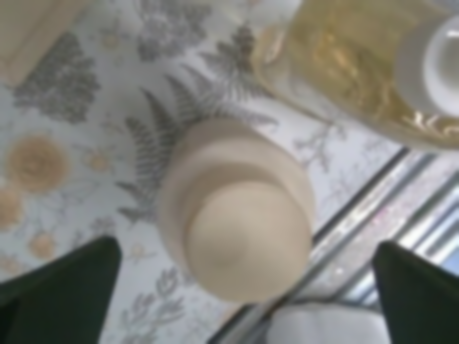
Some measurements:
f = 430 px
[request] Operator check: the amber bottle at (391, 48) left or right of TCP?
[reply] right
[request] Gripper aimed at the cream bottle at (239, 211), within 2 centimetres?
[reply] yes
